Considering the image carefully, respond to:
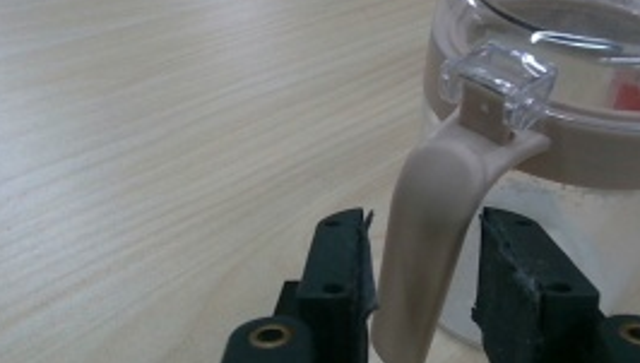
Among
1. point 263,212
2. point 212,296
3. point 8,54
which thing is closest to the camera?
point 212,296

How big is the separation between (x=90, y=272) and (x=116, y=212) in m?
0.031

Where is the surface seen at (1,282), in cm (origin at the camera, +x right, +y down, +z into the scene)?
(-10.8, 3.5, 19.0)

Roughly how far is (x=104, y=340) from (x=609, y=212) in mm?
154

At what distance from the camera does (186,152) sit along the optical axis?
0.808 ft

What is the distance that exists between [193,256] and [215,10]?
0.719ft

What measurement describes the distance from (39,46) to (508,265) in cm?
31.6

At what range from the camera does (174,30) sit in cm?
34.2

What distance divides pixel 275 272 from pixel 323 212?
3.6 centimetres

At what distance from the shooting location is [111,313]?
0.590 feet

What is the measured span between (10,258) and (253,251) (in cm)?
8.5

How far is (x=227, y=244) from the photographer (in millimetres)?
203

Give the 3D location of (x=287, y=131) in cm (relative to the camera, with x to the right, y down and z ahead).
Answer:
(-1.5, -2.4, 26.1)

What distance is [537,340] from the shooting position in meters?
0.072

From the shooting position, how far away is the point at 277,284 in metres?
0.188

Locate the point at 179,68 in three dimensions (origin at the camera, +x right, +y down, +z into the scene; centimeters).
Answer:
(-7.7, -6.2, 30.6)

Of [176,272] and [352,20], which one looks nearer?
[176,272]

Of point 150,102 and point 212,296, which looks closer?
point 212,296

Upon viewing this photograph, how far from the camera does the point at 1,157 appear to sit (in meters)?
0.242

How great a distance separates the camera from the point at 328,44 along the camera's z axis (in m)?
0.334

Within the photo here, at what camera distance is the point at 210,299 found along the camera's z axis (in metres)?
0.184

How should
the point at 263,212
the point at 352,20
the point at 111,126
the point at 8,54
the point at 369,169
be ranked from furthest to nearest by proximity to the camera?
the point at 352,20
the point at 8,54
the point at 111,126
the point at 369,169
the point at 263,212

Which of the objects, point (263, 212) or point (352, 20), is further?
point (352, 20)
